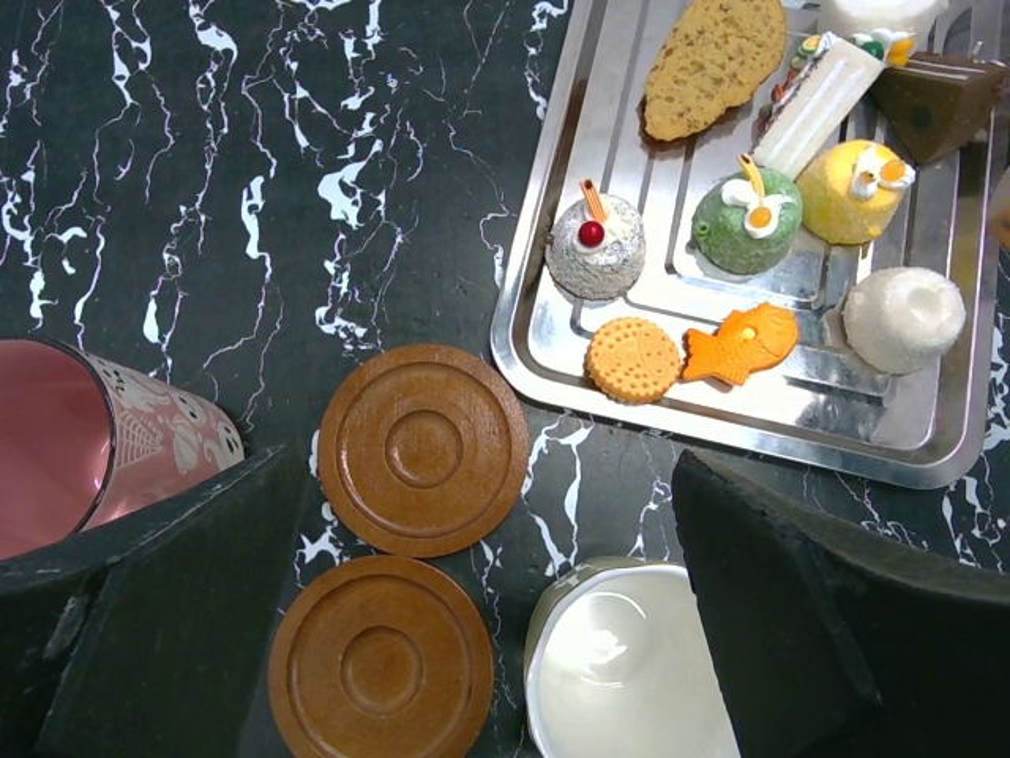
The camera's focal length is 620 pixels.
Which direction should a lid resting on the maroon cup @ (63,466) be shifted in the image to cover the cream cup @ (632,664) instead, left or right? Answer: Right.
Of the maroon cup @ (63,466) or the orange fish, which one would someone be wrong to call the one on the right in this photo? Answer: The maroon cup.
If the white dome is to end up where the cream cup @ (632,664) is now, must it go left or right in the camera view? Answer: Left.
